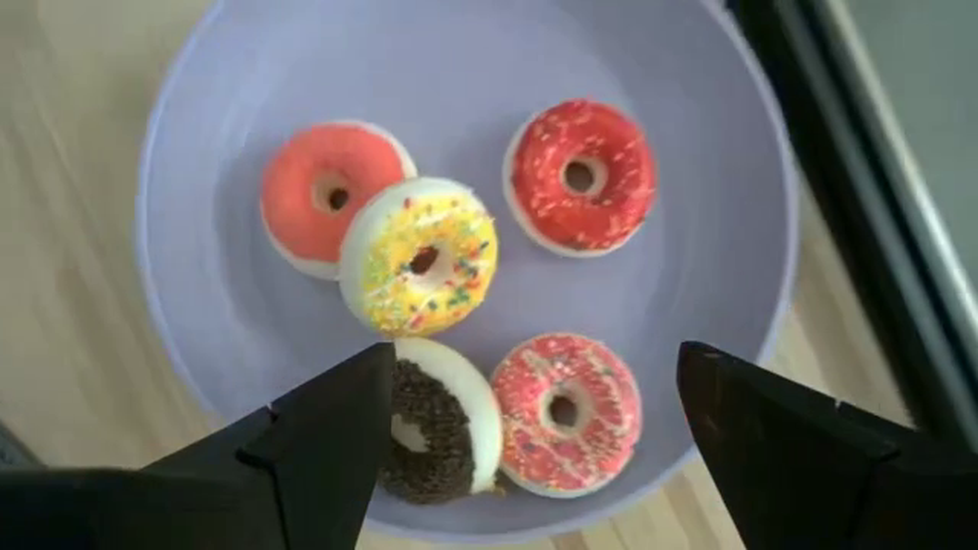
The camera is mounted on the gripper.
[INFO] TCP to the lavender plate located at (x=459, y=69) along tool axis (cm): 8.9
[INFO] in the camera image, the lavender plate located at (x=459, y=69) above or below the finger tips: above
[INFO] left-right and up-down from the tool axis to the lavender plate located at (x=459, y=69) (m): 0.024 to the left, 0.062 up
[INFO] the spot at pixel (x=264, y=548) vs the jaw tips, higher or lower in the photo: lower
